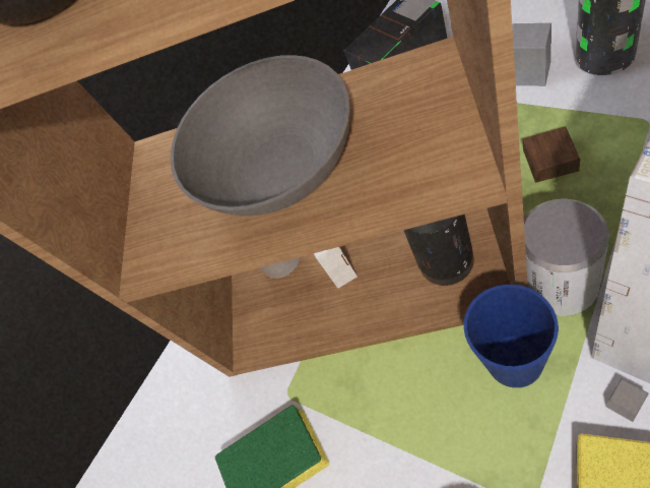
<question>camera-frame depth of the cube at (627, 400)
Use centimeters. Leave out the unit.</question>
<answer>49.8</answer>
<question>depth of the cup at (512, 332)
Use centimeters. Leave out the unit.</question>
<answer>57.0</answer>
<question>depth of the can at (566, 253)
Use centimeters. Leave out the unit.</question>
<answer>48.9</answer>
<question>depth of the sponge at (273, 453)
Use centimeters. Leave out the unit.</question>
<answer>56.7</answer>
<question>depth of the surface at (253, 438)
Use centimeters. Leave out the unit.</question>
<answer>58.2</answer>
